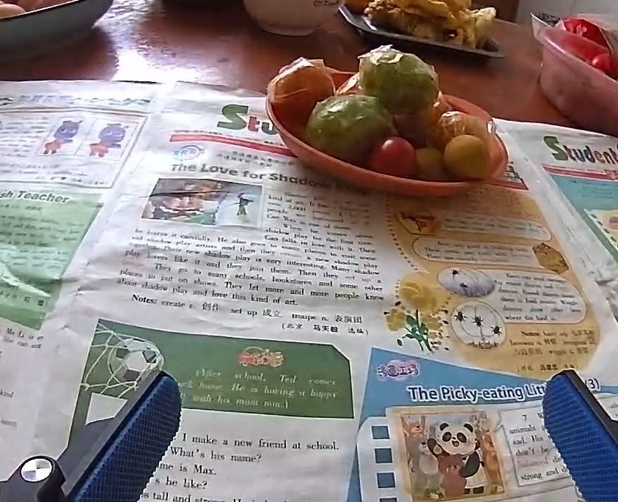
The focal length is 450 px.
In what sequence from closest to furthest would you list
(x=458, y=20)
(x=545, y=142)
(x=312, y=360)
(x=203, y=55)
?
1. (x=312, y=360)
2. (x=545, y=142)
3. (x=203, y=55)
4. (x=458, y=20)

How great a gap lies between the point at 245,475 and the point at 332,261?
109 millimetres

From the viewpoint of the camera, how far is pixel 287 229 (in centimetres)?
22.7

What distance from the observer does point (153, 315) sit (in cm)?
18.0

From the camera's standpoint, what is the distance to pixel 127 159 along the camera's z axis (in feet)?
0.824

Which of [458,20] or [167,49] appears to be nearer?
[167,49]

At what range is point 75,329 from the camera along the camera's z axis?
6.59 inches

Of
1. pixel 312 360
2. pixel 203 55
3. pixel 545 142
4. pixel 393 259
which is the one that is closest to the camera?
pixel 312 360

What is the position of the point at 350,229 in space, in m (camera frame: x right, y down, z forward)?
(0.021, -0.011, 0.236)

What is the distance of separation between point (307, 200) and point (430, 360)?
0.111 m

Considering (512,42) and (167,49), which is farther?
(512,42)

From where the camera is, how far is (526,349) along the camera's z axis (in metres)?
0.194

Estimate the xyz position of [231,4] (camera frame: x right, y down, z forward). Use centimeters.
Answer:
(-10.3, -30.4, 49.7)

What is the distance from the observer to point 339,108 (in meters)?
0.238

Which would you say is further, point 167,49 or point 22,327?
point 167,49

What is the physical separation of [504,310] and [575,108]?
32.3 cm

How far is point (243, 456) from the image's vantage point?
145 millimetres

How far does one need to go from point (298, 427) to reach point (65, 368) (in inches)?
3.67

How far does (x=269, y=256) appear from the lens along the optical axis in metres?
0.211

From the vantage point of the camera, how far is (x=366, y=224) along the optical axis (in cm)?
24.1

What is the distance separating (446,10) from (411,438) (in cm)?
48.1

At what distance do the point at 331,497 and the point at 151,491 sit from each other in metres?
0.061

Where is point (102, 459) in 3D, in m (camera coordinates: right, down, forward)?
(-0.041, 0.040, 0.075)
